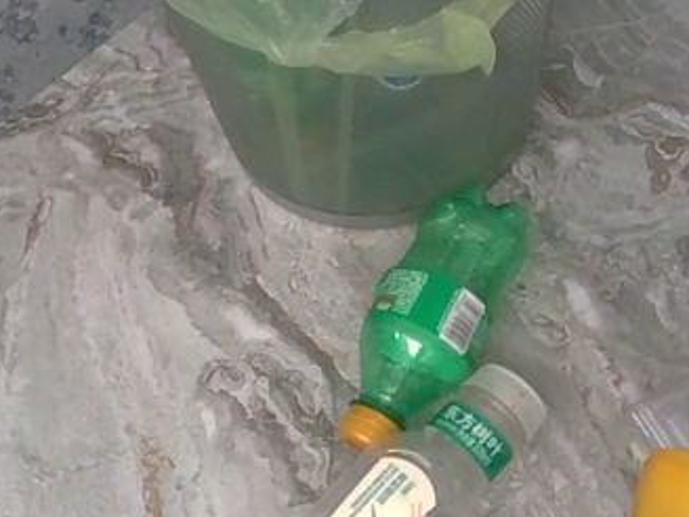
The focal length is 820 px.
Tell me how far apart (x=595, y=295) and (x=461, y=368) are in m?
0.108

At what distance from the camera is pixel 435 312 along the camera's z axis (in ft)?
1.428

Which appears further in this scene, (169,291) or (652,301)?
(169,291)

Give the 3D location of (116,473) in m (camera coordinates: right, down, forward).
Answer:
(-0.132, 0.124, 0.471)

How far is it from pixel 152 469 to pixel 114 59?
1.161 ft

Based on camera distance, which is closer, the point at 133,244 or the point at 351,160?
the point at 351,160

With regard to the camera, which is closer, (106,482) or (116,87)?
(106,482)

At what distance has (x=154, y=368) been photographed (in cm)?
50.4

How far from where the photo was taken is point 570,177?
1.778ft

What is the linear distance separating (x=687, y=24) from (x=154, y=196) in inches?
15.48

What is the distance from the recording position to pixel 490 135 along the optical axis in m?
0.491

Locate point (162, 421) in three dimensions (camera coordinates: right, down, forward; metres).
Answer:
(-0.108, 0.096, 0.486)

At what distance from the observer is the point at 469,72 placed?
420 millimetres

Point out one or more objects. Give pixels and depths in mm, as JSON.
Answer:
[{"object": "green bottle", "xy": [442, 299], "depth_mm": 439}]

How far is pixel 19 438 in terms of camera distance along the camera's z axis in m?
0.490

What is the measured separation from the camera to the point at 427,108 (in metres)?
0.434

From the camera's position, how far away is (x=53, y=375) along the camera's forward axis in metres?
0.510

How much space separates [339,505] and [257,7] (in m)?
0.227
